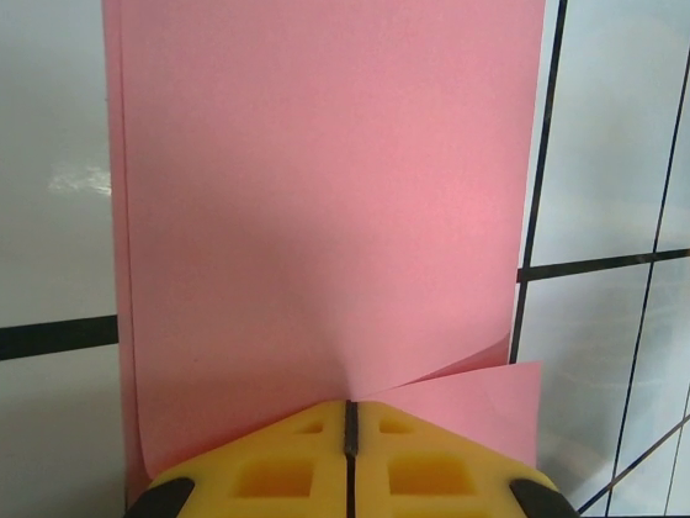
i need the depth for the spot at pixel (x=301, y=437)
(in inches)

The depth is 3.0in.

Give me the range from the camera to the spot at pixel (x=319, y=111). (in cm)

Close to 7.8cm.

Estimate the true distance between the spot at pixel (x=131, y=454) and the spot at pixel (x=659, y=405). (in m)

It comes to 0.256m.

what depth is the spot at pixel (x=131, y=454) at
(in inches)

Around 2.7in.

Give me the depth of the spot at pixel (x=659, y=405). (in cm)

About 24.0cm.

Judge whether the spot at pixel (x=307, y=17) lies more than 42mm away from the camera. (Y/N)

Y

